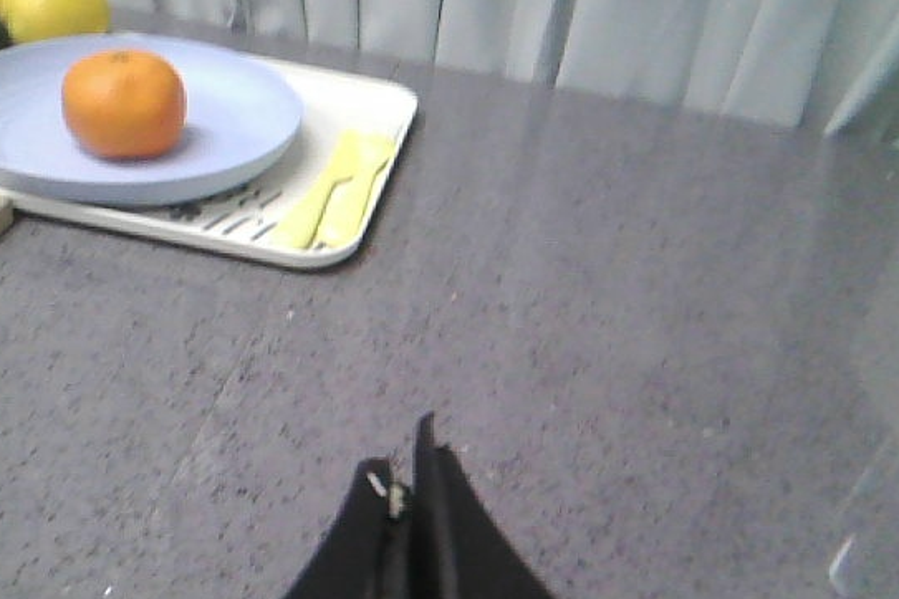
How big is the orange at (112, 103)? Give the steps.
Real span ~ 7.2 cm
Edges: (62, 103), (184, 103)
Apparent span = 184 - 62 = 122 px
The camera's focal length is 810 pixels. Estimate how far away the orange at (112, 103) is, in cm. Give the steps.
Depth = focal length * real span / apparent span = 810 * 7.2 / 122 = 47.8 cm
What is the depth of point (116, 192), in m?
0.467
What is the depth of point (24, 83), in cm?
58.7
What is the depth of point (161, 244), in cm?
46.7
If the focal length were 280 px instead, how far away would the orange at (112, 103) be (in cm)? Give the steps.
Depth = focal length * real span / apparent span = 280 * 7.2 / 122 = 16.5 cm
